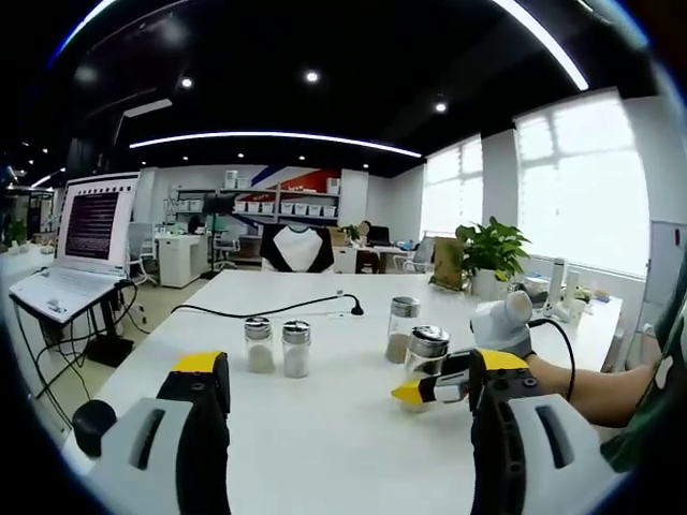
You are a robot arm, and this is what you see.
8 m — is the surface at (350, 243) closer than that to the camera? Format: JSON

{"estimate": true}

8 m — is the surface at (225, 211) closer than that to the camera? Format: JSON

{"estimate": true}

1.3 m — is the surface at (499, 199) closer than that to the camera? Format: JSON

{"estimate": false}

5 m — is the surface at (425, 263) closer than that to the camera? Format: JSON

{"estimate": true}

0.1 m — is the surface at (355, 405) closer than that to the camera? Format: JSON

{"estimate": false}

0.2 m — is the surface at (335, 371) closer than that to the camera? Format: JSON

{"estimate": false}

